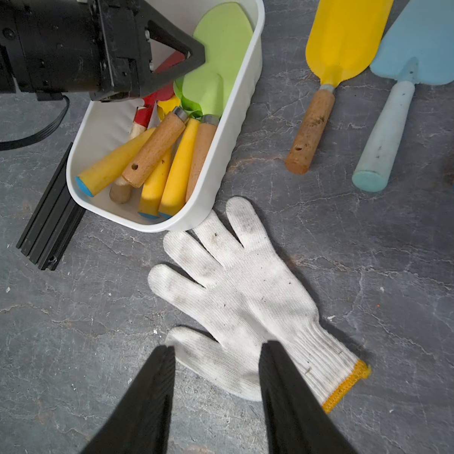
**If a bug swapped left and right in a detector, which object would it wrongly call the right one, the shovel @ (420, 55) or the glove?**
The glove.

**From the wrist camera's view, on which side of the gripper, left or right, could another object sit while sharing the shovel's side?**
Right.

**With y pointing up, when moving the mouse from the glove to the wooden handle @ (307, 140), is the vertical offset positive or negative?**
Positive.

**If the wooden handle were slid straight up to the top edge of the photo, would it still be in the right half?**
Yes.

